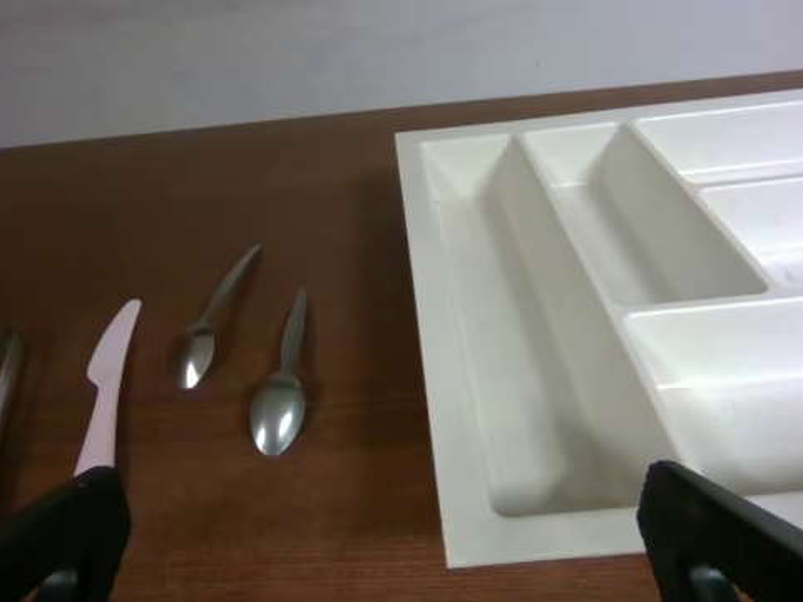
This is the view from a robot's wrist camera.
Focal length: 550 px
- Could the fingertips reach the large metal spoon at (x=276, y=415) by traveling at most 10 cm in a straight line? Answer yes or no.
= no
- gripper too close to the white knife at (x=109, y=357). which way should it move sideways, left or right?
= right
